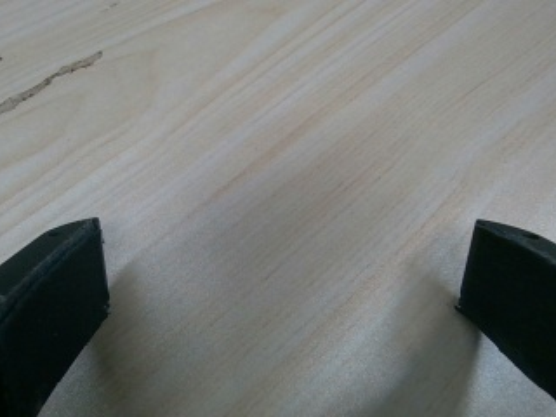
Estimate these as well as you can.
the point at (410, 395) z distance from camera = 9.9 cm.
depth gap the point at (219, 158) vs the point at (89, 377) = 3.1 cm.
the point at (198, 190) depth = 12.0 cm.
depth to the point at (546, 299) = 7.1 cm.
